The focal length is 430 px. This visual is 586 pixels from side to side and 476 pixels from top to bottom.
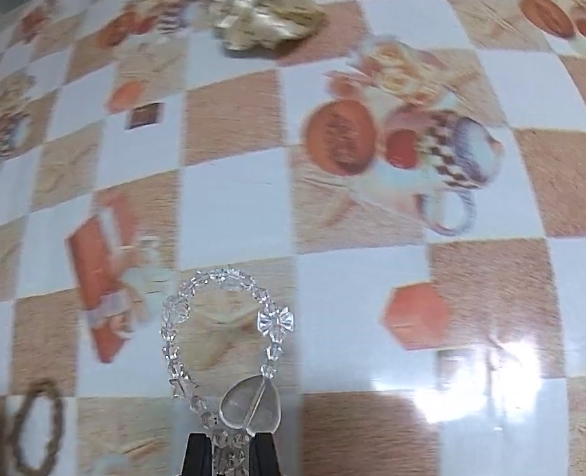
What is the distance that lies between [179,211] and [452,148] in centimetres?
15.3

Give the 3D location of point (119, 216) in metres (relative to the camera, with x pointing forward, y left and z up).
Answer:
(0.243, 0.103, 0.016)

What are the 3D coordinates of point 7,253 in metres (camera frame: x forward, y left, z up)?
(0.258, 0.204, -0.001)

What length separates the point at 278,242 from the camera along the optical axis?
0.695 feet

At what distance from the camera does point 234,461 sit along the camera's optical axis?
4.36 inches

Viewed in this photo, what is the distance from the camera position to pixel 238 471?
10.9 cm

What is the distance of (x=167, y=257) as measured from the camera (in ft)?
0.733

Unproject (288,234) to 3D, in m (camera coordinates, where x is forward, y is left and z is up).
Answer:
(0.213, 0.002, 0.002)

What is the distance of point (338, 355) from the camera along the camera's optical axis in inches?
7.24

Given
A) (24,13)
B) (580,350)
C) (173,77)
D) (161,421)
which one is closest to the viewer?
(580,350)

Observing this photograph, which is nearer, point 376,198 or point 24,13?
point 376,198

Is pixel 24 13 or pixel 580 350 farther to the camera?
pixel 24 13

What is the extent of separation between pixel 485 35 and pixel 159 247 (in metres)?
0.251

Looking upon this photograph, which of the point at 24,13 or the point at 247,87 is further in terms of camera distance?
the point at 24,13

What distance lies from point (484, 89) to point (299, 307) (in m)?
0.170

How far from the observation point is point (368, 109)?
23.3cm

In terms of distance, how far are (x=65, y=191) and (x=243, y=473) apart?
23.5cm

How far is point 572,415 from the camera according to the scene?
0.494 feet

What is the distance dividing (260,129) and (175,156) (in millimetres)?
54

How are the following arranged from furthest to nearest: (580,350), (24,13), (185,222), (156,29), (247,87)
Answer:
(24,13), (156,29), (247,87), (185,222), (580,350)

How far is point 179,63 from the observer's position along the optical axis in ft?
0.939

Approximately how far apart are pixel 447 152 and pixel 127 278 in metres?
0.187

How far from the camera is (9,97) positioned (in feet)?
1.119
